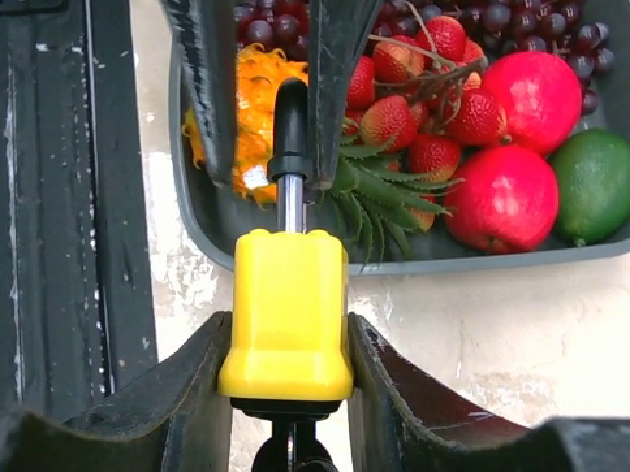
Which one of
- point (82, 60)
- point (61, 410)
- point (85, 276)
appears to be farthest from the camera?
point (82, 60)

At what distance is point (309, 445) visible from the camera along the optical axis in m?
0.113

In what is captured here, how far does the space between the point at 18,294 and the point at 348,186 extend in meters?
0.265

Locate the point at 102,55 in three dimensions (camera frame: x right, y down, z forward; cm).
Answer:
(-18.4, -15.6, 44.0)

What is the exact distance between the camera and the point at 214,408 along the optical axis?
0.332ft

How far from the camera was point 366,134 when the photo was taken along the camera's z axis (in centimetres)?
36.0

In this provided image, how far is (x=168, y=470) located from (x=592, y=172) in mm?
376

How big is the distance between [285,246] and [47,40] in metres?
0.431

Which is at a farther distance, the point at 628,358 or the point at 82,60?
the point at 82,60

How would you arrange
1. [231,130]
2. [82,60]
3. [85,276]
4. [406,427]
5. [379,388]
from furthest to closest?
[82,60] > [85,276] > [231,130] > [379,388] > [406,427]

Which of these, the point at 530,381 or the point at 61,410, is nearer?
the point at 61,410

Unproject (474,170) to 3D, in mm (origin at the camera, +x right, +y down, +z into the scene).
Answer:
(109, -44, 358)

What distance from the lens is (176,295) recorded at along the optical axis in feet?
1.291

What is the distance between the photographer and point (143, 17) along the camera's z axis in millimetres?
448

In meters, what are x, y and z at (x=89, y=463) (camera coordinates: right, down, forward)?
(-0.020, 0.020, 0.044)

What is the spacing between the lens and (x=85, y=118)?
422 millimetres

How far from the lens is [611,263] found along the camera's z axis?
41.5 cm

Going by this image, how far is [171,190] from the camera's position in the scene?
41.3 cm

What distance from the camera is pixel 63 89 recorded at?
42.7cm

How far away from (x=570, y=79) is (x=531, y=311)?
0.173m

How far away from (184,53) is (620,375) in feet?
1.360

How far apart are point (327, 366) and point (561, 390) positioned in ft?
1.163
